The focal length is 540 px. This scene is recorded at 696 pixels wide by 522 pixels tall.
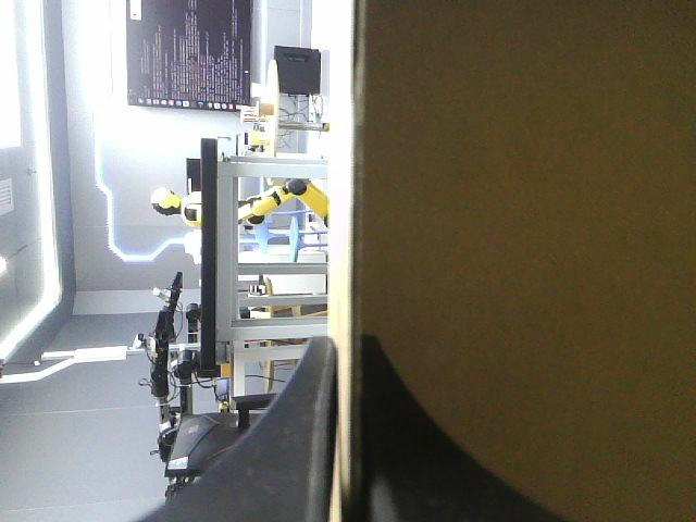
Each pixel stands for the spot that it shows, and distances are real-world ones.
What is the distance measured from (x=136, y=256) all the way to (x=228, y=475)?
5.421 m

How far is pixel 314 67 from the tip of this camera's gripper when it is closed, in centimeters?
394.7

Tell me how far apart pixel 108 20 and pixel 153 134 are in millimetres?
1001

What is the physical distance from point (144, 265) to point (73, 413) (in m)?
1.627

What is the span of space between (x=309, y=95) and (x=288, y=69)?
0.231 m

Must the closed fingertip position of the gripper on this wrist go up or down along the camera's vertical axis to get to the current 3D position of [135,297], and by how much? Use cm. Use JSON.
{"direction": "down", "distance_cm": 57.7}

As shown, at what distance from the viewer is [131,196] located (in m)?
4.987

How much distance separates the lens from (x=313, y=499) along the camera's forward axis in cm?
6.2

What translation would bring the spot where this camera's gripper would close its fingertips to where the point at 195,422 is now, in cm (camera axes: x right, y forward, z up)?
(-56.7, 194.4, -68.7)

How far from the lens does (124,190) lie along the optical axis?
4968 mm

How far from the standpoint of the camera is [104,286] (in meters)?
5.151

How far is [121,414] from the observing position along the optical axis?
385.7cm

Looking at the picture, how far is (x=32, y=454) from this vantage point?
3494 millimetres

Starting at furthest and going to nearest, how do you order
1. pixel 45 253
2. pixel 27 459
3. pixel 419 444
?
pixel 45 253 > pixel 27 459 > pixel 419 444

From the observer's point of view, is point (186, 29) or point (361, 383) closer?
point (361, 383)

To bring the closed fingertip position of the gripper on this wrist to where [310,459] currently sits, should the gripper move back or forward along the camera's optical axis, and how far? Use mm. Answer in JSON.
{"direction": "back", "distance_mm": 49}

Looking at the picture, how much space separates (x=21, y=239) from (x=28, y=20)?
69.61 inches

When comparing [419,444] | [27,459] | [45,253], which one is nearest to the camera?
[419,444]

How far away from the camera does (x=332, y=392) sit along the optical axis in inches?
3.62

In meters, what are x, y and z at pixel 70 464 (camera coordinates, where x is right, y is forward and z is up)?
(-1.724, 3.427, -1.457)

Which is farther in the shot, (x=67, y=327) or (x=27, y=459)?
(x=67, y=327)

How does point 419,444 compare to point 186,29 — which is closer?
point 419,444

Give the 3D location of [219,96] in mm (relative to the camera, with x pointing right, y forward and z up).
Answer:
(-1129, 4891, 1254)

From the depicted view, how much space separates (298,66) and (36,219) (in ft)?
8.735

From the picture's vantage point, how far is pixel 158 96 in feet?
15.778

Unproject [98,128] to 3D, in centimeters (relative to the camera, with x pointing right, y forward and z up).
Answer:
(-217.6, 481.3, 93.8)

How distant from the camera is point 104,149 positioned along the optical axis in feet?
15.944
